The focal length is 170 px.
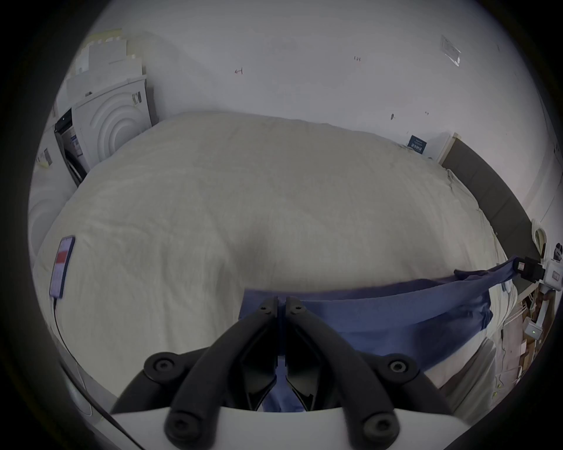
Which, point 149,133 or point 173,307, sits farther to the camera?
point 149,133

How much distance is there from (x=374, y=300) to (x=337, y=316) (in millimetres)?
39

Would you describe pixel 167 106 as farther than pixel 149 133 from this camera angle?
Yes

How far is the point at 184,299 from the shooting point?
0.19m

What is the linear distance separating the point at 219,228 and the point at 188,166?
0.23m

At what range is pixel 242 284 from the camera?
0.731 feet

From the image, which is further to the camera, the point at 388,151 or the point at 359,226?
the point at 388,151

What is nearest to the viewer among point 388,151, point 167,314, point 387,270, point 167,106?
point 167,314

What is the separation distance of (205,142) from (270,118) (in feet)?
1.49

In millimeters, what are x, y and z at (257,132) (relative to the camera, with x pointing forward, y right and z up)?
(576, -97, 359)

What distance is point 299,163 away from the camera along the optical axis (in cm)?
44.5

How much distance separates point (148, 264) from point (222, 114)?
2.857 ft

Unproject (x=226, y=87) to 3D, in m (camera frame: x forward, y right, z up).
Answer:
(0.731, -0.329, 0.822)

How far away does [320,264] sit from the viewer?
0.26m

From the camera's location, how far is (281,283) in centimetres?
23.3

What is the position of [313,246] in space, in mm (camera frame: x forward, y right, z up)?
(279, 54, -36)

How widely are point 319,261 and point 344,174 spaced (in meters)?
0.30

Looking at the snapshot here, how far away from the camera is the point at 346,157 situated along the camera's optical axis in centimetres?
53.4

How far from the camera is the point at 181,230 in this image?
0.858 ft

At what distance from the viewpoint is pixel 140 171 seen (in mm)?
349

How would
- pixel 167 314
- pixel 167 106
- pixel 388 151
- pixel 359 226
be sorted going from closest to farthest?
pixel 167 314 < pixel 359 226 < pixel 388 151 < pixel 167 106

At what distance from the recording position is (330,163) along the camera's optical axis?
475 millimetres

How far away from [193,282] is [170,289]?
0.131 feet
